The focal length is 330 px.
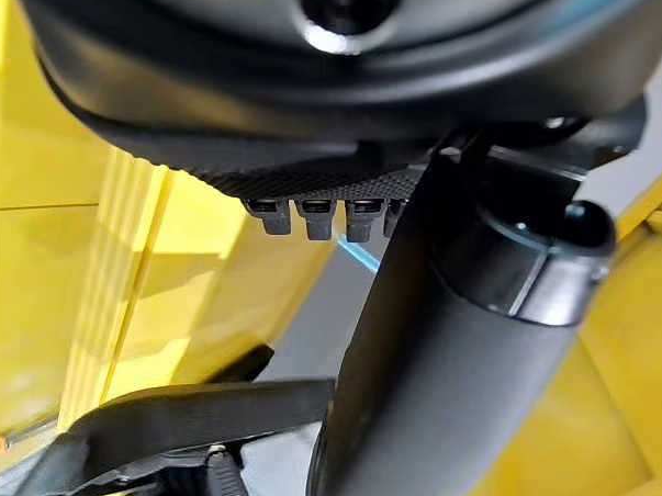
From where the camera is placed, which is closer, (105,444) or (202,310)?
(105,444)

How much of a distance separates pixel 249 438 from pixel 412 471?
6.79 inches

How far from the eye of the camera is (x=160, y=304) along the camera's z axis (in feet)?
1.143

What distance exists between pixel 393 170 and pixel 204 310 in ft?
1.365

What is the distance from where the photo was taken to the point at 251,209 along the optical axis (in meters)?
0.123

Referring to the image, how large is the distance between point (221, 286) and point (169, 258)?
115 millimetres

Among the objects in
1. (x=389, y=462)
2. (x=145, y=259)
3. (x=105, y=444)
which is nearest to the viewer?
(x=389, y=462)

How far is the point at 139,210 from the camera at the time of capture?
0.262 meters

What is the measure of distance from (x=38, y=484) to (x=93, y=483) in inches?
0.94

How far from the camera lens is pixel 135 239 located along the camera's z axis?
274 millimetres

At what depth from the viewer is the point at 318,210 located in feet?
0.464

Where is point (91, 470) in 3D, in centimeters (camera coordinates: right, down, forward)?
(-11.9, 11.1, 16.5)

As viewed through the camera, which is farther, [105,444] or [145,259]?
[145,259]

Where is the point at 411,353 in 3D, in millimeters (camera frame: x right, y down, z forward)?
(14, 18, 55)

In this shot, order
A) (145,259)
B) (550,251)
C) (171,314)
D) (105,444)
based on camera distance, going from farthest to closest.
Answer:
(171,314), (145,259), (105,444), (550,251)

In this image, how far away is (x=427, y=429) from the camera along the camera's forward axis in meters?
0.058

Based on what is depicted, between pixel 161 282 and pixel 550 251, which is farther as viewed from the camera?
pixel 161 282

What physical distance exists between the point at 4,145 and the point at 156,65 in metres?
0.659

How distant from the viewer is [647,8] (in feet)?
0.111

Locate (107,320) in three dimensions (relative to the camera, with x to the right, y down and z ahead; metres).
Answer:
(-0.206, 0.068, 0.316)

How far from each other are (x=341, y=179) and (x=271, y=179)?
0.016 m

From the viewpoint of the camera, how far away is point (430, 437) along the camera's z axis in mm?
59

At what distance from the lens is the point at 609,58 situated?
37mm
